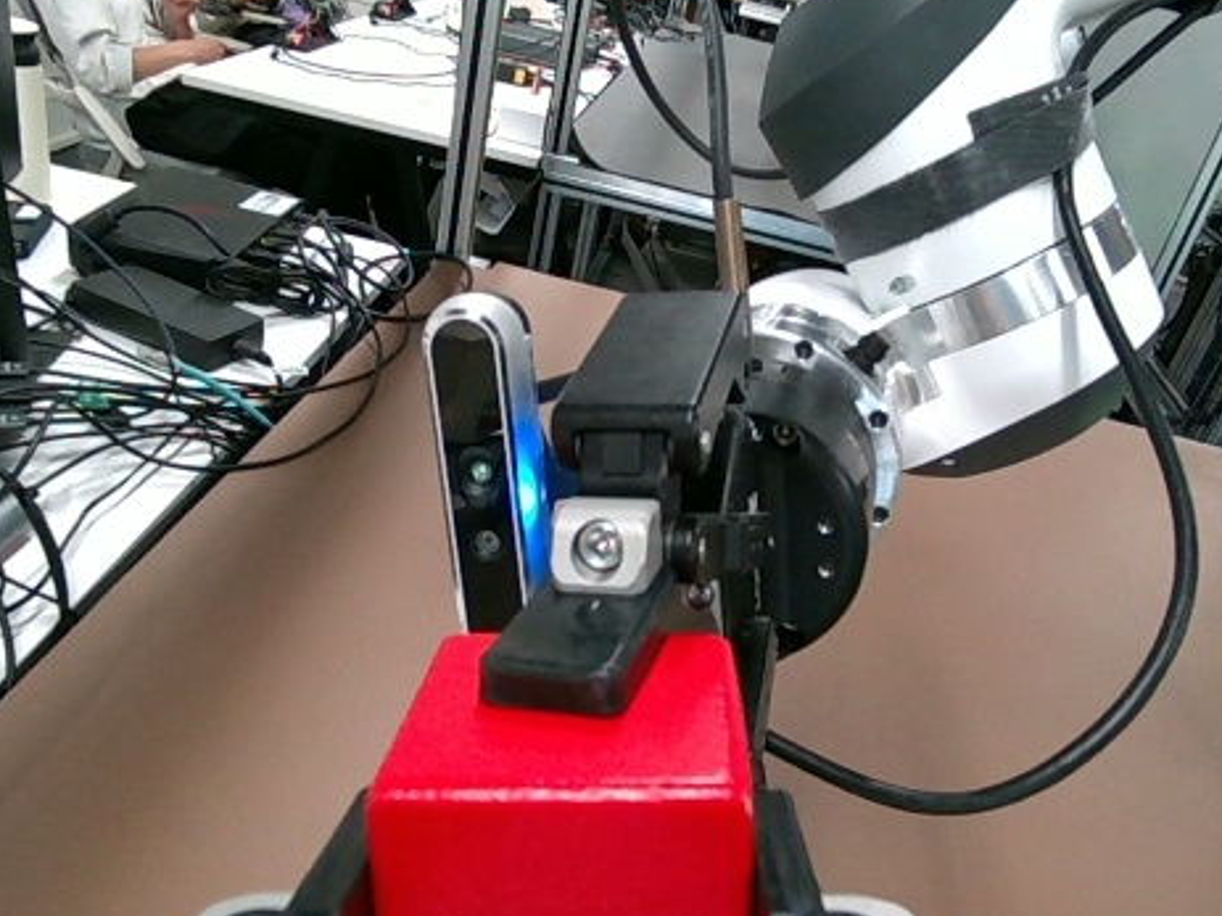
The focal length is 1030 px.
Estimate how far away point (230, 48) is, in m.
2.329
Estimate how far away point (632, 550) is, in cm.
16.6
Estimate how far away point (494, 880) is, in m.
0.128
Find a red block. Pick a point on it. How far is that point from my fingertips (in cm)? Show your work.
Where the fingertips would meet: pixel (572, 844), depth: about 16.4 cm
Red block: pixel (560, 856), depth: about 12.8 cm
Forward = object depth - fingertip depth = 12.8 - 16.4 = -3.6 cm
Right of the fingertips: about 0.1 cm
Down from the fingertips: about -1.2 cm
Total distance = sqrt(forward^2 + right^2 + down^2) = sqrt((-3.6)^2 + 0.1^2 + (-1.2)^2) = 3.8 cm
